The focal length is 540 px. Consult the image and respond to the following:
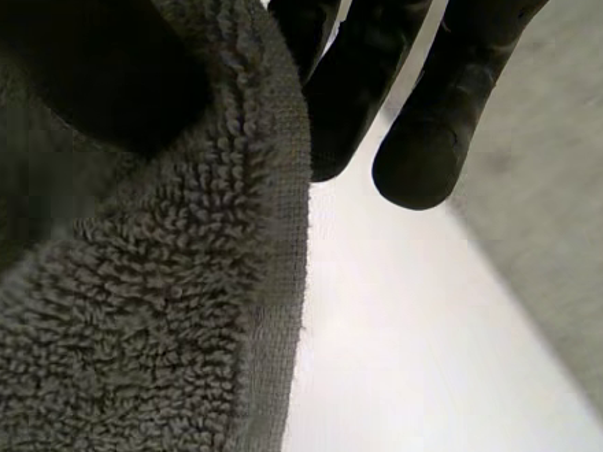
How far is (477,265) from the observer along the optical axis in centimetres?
58.9

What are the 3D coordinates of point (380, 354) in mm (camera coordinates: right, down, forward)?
(49, 80, 348)

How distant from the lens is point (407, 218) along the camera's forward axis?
0.521 meters

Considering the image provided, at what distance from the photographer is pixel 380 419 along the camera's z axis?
1.010 ft

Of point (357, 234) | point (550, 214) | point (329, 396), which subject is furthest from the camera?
point (550, 214)

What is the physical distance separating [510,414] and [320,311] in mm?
200

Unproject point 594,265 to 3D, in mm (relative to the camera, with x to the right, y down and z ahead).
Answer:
(290, 39, 570)

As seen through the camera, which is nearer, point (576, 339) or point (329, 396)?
point (329, 396)

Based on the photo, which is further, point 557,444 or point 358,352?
point 557,444

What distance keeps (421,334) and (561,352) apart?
0.272 meters

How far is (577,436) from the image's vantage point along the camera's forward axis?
0.508 meters

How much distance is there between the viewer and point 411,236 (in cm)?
50.4

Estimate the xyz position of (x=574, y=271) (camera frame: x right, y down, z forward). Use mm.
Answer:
(276, 46, 580)

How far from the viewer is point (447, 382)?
1.265ft

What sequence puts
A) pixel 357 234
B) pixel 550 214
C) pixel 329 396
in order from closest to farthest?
pixel 329 396
pixel 357 234
pixel 550 214

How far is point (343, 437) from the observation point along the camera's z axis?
278 millimetres

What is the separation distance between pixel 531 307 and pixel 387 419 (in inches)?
13.90

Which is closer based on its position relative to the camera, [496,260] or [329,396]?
[329,396]

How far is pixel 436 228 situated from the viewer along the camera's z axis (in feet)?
1.851

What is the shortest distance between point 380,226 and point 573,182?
23.5 centimetres

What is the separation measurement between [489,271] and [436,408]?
28.5 cm

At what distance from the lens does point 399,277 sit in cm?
43.5

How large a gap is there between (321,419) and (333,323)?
0.229ft
